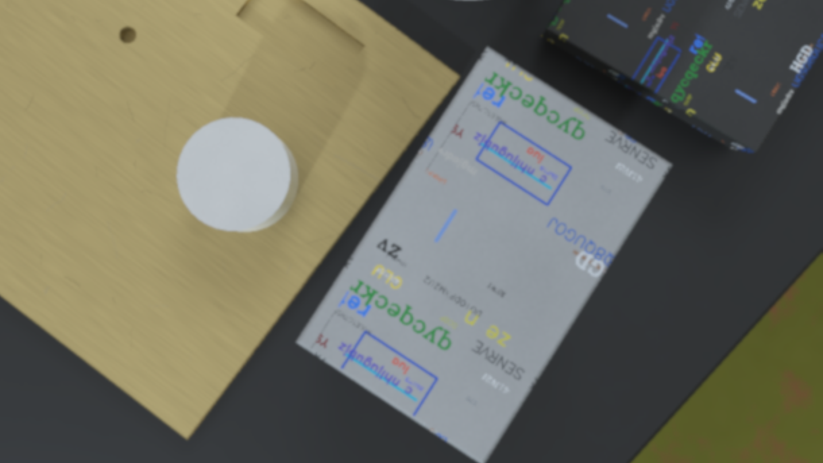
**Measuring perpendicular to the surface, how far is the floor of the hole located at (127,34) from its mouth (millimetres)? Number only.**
7

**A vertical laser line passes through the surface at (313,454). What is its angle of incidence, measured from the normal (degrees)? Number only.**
0

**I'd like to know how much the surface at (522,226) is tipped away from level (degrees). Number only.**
0

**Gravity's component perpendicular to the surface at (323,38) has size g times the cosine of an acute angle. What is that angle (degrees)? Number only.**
0

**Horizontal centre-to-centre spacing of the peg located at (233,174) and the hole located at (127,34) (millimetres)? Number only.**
72

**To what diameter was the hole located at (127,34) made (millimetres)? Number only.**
7

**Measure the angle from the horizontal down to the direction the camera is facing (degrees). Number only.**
89

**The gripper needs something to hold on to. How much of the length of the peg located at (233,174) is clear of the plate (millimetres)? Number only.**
32

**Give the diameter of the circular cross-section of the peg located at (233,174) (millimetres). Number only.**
39

